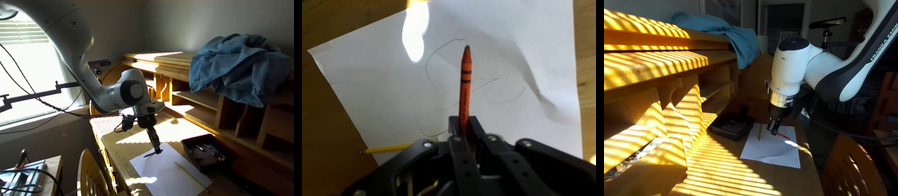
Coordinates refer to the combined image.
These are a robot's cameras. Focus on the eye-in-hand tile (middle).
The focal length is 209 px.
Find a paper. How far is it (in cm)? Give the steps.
Location: (371, 85)
Opposite edges: (325, 79), (575, 79)
Apparent span = 575 - 325 = 250 px
Actual span ≈ 29.0 cm
Depth = focal length · actual span / apparent span = 209 · 29.0 / 250 = 24.2 cm
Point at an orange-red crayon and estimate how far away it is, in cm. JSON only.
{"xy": [465, 91], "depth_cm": 14.9}
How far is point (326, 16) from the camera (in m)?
0.238
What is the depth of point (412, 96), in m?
0.257
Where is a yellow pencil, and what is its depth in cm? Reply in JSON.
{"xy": [388, 148], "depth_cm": 31.3}
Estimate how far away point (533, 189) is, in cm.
7.8
